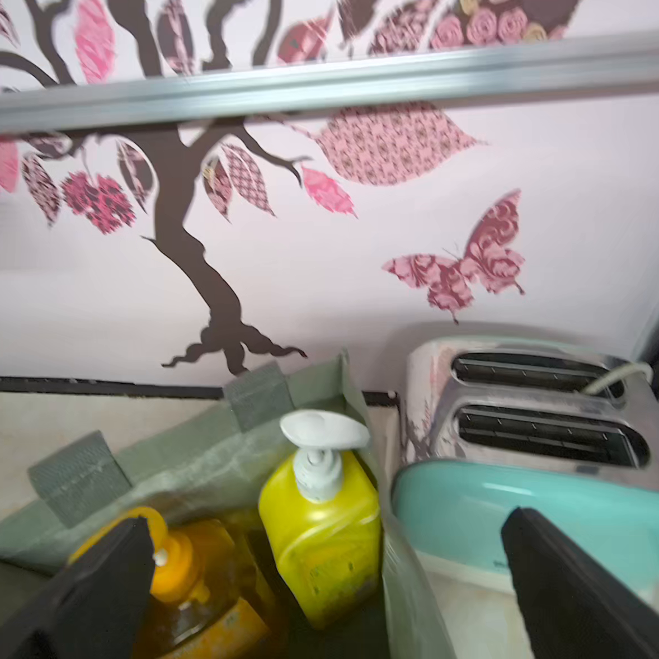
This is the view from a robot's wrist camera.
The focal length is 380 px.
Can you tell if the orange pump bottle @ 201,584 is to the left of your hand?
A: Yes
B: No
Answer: A
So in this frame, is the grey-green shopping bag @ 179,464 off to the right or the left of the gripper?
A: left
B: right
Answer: A
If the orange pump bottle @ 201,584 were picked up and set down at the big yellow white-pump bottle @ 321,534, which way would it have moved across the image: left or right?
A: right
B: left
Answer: A
